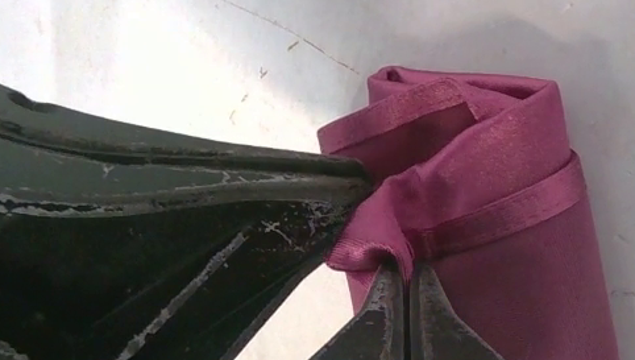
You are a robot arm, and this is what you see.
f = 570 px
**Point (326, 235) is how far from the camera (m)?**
0.147

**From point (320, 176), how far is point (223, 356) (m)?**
0.050

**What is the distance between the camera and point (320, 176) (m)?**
0.144

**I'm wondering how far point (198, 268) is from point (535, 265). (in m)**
0.077

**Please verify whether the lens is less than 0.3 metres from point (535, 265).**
Yes

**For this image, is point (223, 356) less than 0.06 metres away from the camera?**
No

